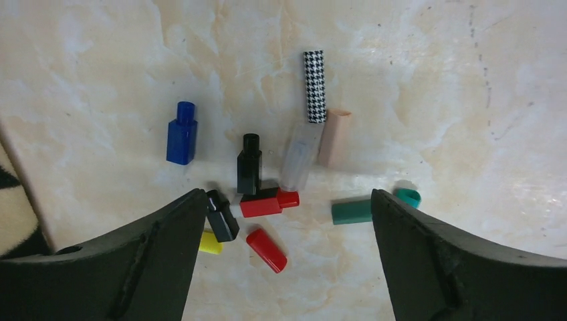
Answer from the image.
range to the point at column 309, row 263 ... 198 mm
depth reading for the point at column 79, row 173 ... 188 mm
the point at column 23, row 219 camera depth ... 191 mm
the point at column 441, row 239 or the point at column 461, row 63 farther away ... the point at column 461, row 63
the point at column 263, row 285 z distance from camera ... 211 mm
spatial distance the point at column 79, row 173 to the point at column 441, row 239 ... 210 mm
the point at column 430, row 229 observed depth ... 91 mm
